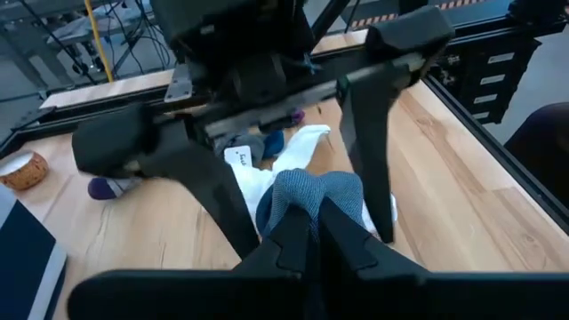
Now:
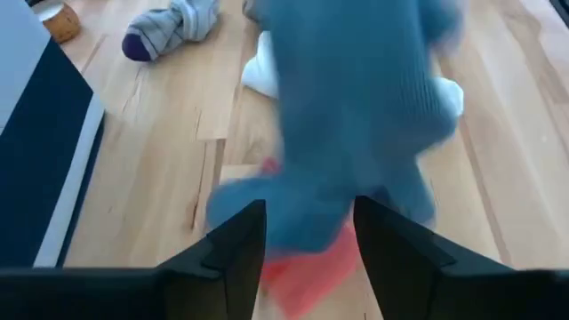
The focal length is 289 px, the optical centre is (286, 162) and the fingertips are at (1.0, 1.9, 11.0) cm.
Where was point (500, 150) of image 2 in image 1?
[439, 244]
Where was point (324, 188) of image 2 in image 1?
out of view
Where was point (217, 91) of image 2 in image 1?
[180, 220]
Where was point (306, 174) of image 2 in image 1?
out of view
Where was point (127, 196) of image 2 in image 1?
out of view
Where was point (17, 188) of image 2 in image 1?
out of view
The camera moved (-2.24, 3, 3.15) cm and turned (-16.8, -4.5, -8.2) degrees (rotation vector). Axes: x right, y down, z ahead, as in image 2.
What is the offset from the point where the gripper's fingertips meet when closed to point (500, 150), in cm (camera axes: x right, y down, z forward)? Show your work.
Same point in image 1: (439, 244)
Lens distortion: small
Without the rotation = (439, 244) rotated by (16.8, 4.5, 8.2) degrees = (453, 181)
Disparity in x = 453 − 500 = -47 px
Pixels from centre = 453 − 286 = 167 px
Depth = (focal length × move right − pixels from centre × move ahead) ÷ disparity = (289 × (-2.24) − 167 × 3.15) ÷ (-47) = (-647.36 − 526.05) ÷ (-47) = -1173.41 ÷ (-47) = 25.0 cm
Right of the camera ≈ 18.8 cm
Down from the camera ≈ -1.1 cm
Offset = (right, down, depth) − fingertips = (18.8, -1.1, 25.0) − (1.0, 1.9, 11.0) = (17.8, -3.0, 14.0) cm
Would the fingertips close on that exact spot? no
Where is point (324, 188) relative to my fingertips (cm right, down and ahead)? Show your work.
Same point in image 1: out of view, so can't triangulate
Estimated depth ≈ 11.3 cm
Right of the camera = (x − centre x) × depth ÷ focal length = (324 − 286) × 11.3 ÷ 289 = 1.5 cm
Down from the camera = (y − centre y) × depth ÷ focal length = (188 − 162) × 11.3 ÷ 289 = 1.0 cm
Offset = (right, down, depth) − fingertips = (1.5, 1.0, 11.3) − (1.0, 1.9, 11.0) = (0.5, -0.9, 0.3) cm
Would the fingertips close on that exact spot? maybe
